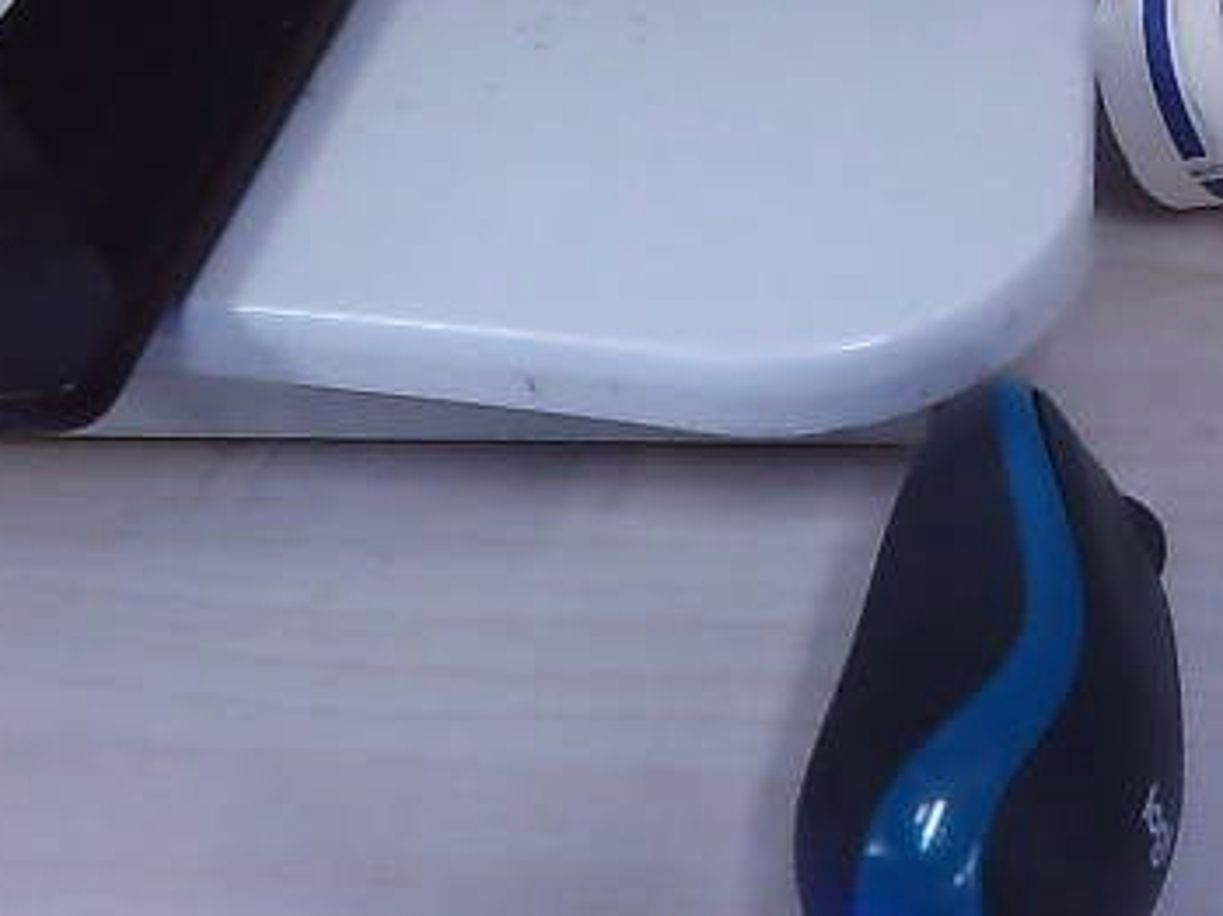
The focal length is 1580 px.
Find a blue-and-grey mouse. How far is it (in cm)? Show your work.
Position in the image: (994, 781)
Edges: (839, 682), (1178, 793)
Size in pixels = sqrt((1178 - 839)^2 + (793 - 682)^2) = 357 px
True size ≈ 4.6 cm
Distance = focal length * true size / size in pixels = 1580 * 4.6 / 357 = 20.4 cm
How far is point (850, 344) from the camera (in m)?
0.243
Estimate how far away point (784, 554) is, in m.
0.291
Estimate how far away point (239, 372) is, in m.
0.276
